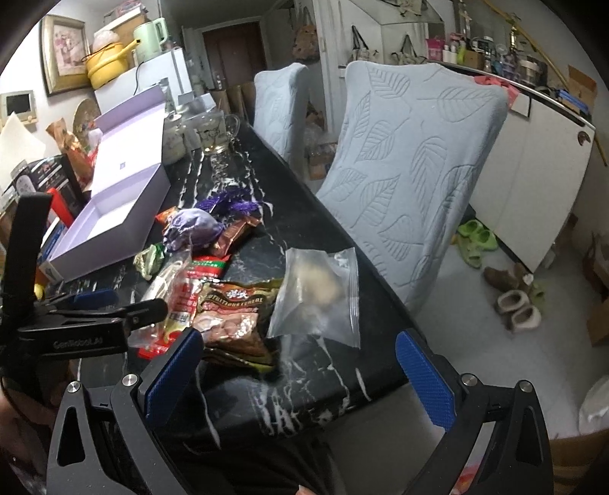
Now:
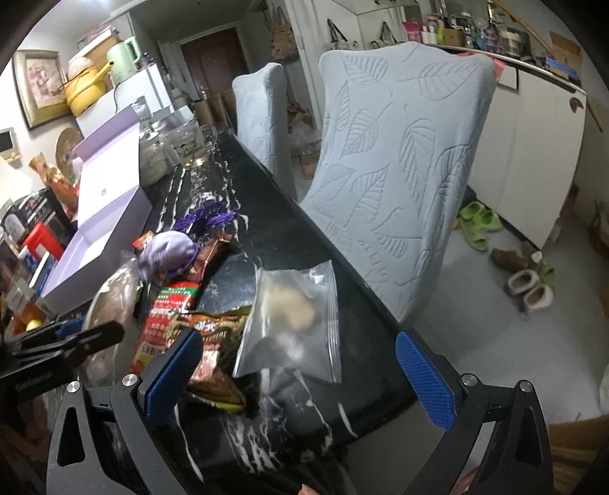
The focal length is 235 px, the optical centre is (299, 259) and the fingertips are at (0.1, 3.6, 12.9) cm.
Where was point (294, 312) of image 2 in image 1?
[322, 287]
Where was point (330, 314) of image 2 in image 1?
[352, 291]
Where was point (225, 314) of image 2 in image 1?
[256, 285]
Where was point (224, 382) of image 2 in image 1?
[260, 342]
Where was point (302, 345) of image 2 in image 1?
[328, 315]
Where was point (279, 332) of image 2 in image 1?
[309, 303]
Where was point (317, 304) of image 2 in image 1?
[342, 282]
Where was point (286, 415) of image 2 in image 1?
[309, 378]
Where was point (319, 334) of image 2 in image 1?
[342, 307]
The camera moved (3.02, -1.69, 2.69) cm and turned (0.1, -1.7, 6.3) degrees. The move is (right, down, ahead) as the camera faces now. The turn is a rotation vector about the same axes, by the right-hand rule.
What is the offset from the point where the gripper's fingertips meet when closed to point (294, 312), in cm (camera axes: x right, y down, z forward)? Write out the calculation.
Same point in image 1: (322, 287)
Lens distortion: small
With the camera's turn undone = (322, 287) rotated by (-0.1, 1.7, -6.3) degrees = (332, 284)
Disparity in x = 332 − 294 = 38 px
Pixels from centre = 332 − 299 = 33 px
Depth = (focal length × move right − pixels from centre × move ahead) ÷ disparity = (235 × 3.02 − 33 × 2.69) ÷ 38 = (709.7 − 88.77) ÷ 38 = 620.93 ÷ 38 = 16.3 cm
Right of the camera = (x − centre x) × depth ÷ focal length = (294 − 299) × 16.3 ÷ 235 = -0.3 cm
Down from the camera = (y − centre y) × depth ÷ focal length = (312 − 259) × 16.3 ÷ 235 = 3.7 cm
Offset = (right, down, depth) − fingertips = (-0.3, 3.7, 16.3) − (0.1, 3.6, 12.9) = (-0.4, 0.1, 3.4) cm
Is that point where the fingertips would close? no
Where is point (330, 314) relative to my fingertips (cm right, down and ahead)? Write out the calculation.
Same point in image 1: (352, 291)
Lens distortion: small
With the camera's turn undone = (352, 291) rotated by (-0.1, 1.7, -6.3) degrees = (363, 285)
Disparity in x = 363 − 330 = 33 px
Pixels from centre = 363 − 299 = 64 px
Depth = (focal length × move right − pixels from centre × move ahead) ÷ disparity = (235 × 3.02 − 64 × 2.69) ÷ 33 = (709.7 − 172.16) ÷ 33 = 537.54 ÷ 33 = 16.3 cm
Right of the camera = (x − centre x) × depth ÷ focal length = (330 − 299) × 16.3 ÷ 235 = 2.2 cm
Down from the camera = (y − centre y) × depth ÷ focal length = (314 − 259) × 16.3 ÷ 235 = 3.8 cm
Offset = (right, down, depth) − fingertips = (2.2, 3.8, 16.3) − (0.1, 3.6, 12.9) = (2.1, 0.2, 3.4) cm
Is that point where the fingertips would close? no
